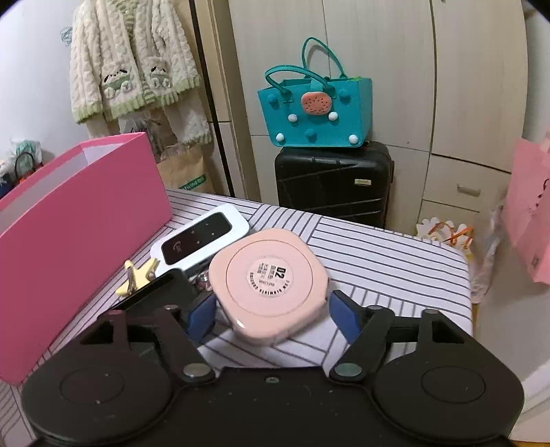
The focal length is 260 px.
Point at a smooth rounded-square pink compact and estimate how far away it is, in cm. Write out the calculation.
Pixel: (268, 281)
Endpoints: (223, 309), (317, 259)
Apparent size = √((317 − 223)² + (309 − 259)²) = 106 px
True size ≈ 7.0 cm
Depth = focal length × true size / apparent size = 260 × 7.0 / 106 = 17.2 cm
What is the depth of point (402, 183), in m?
0.843
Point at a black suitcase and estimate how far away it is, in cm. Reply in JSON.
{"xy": [346, 183], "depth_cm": 70.9}
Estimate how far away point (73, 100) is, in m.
0.646
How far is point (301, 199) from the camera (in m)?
0.803
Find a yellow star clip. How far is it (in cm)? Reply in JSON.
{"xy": [140, 276], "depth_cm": 20.7}
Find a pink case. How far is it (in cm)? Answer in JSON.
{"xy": [71, 224], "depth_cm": 17.6}
